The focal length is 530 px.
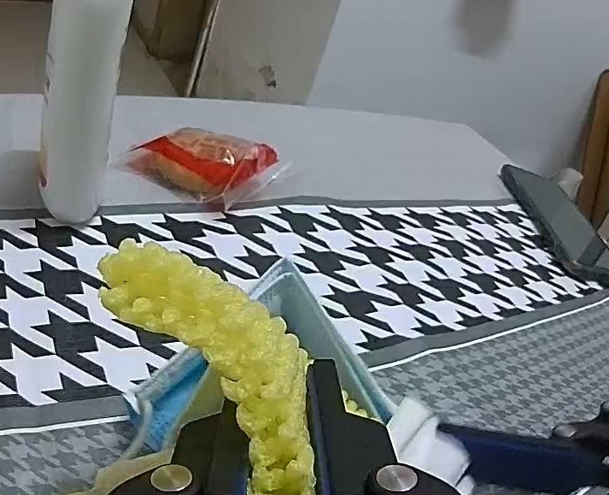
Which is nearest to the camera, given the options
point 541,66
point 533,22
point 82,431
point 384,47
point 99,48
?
point 82,431

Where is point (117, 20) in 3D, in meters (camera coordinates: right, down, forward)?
(-0.081, -0.100, 0.205)

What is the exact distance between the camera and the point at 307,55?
1.376m

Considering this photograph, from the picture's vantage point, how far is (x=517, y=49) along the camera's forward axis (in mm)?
1590

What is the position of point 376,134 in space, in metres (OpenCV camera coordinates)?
(0.067, -0.105, 0.481)

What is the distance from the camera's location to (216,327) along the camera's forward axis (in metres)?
0.091

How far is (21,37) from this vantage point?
241.6 cm

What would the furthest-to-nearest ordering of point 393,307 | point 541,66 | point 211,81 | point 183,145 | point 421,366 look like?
point 211,81, point 541,66, point 183,145, point 393,307, point 421,366

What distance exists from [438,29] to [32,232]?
4.666 feet

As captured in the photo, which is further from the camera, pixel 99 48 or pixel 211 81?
pixel 211 81

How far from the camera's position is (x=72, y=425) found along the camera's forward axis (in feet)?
0.558

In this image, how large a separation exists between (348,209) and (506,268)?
12.2cm

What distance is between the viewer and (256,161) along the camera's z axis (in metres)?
0.319

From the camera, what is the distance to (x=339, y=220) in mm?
336

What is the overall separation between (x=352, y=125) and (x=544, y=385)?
0.299m

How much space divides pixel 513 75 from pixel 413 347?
168.0cm

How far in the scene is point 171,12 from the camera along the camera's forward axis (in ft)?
8.242

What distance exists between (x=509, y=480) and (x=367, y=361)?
10.4cm

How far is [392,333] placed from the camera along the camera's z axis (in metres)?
0.266

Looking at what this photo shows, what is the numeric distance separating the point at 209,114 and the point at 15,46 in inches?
99.97

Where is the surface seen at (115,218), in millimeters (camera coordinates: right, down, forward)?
(-102, -16, 272)

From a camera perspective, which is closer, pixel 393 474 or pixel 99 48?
pixel 393 474

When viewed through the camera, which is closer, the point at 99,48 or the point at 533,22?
the point at 99,48
